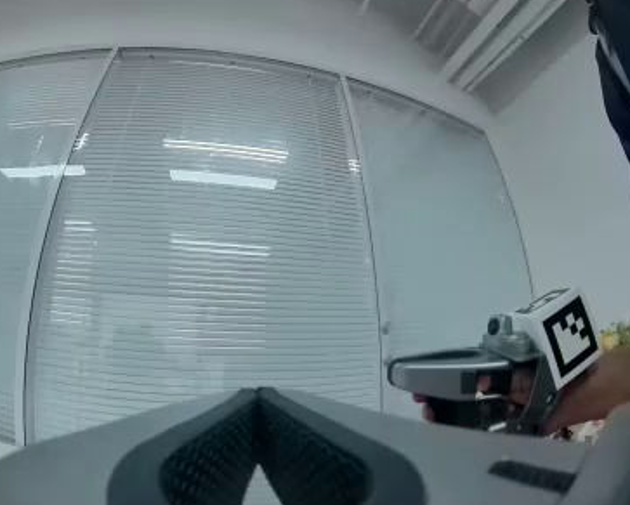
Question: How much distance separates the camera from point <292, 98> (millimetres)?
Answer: Estimated at 878 mm.

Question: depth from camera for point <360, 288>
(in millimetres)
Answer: I'd say 725 mm.

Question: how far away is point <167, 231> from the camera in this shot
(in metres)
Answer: Roughly 0.592 m from the viewpoint.

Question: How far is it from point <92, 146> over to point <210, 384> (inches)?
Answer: About 30.4 in, straight-line.

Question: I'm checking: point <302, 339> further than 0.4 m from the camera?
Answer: Yes

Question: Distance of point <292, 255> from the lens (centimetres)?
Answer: It's roughly 68.7 cm from the lens.

